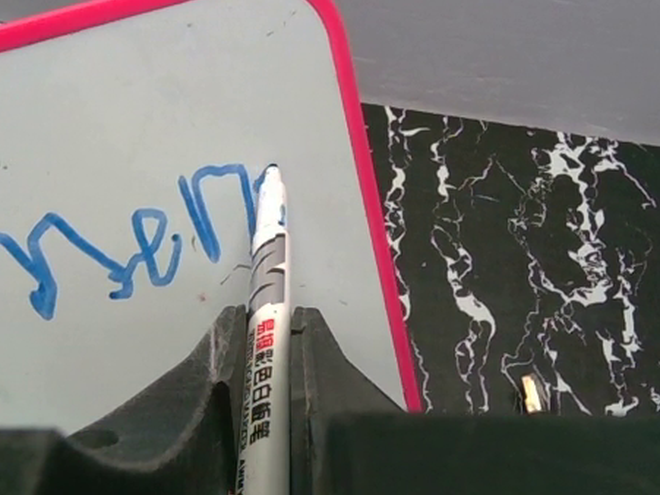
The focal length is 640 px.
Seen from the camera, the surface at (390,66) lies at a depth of 0.499 metres.
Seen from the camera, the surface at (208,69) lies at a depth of 0.168 metres.
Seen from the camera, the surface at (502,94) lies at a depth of 0.498 metres.
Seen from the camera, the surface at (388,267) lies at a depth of 0.205 metres.
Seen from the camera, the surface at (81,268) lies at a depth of 0.166 metres.
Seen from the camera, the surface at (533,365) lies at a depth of 0.394 metres.
